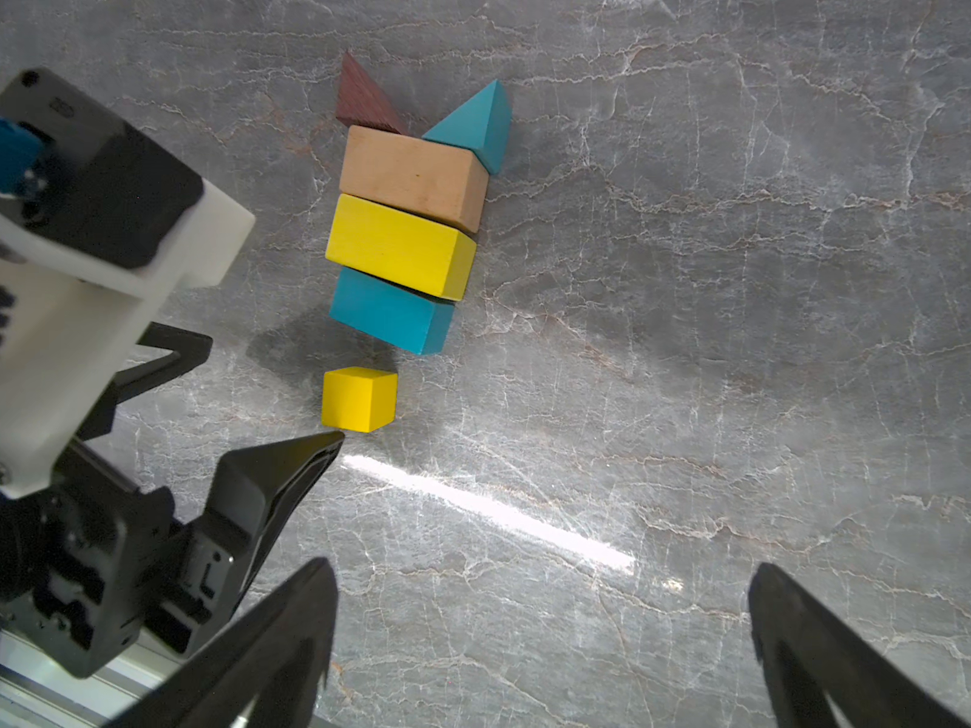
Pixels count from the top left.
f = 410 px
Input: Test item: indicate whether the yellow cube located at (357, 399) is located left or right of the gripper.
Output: left
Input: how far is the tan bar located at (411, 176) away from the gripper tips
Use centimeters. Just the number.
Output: 16.7
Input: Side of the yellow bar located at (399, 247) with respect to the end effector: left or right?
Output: left
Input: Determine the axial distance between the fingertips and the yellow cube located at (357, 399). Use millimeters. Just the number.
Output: 106
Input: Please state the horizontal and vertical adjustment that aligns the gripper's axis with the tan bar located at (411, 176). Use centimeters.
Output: left: 5.9, then up: 7.2
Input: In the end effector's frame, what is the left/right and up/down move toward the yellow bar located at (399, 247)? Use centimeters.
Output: left: 6.5, then up: 4.5
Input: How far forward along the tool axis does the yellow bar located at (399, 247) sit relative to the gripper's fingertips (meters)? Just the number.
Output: 0.125
